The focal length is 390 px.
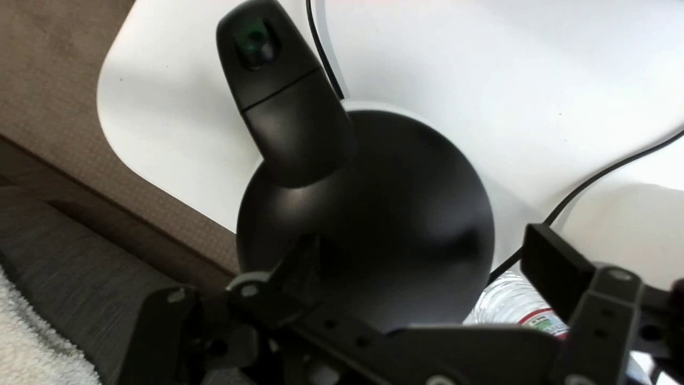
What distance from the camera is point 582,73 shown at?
0.36 m

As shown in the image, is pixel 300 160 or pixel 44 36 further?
pixel 44 36

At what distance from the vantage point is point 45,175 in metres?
1.01

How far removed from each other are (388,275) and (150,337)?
0.10 m

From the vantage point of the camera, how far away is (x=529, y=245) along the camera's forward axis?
0.509ft

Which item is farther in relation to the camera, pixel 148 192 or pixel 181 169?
pixel 148 192

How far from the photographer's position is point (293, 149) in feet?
0.52

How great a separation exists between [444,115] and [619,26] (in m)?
0.17

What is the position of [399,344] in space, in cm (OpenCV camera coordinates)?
(1.1, 3.0, 8.0)

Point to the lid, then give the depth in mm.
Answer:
[406,209], 161 mm

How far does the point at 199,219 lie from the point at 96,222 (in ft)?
0.86

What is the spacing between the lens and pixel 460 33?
1.160 ft

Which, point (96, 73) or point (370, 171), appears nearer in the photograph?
point (370, 171)

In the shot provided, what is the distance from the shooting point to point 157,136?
366 mm

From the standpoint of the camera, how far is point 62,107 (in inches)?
43.20

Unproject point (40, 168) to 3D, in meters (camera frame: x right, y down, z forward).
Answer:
(-0.790, -0.070, 1.021)

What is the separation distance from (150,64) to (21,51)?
1.04m

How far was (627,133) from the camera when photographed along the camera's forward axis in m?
0.36
